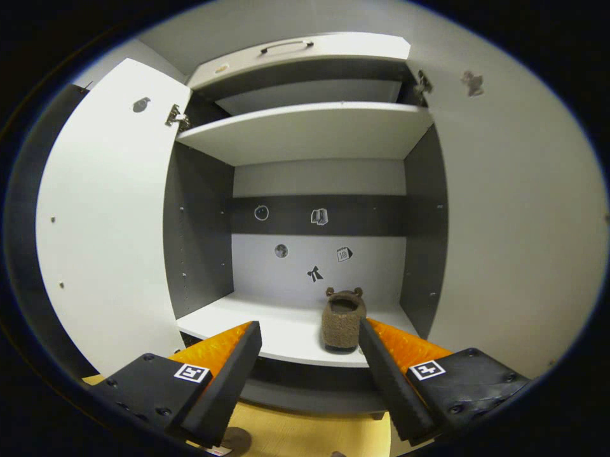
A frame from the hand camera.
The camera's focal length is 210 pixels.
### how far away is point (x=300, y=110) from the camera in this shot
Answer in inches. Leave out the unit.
11.2

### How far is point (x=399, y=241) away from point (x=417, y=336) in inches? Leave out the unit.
11.0

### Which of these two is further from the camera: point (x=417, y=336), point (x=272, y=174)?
point (x=272, y=174)

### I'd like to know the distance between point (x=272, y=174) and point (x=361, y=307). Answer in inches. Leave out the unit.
18.1

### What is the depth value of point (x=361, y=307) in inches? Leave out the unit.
13.5

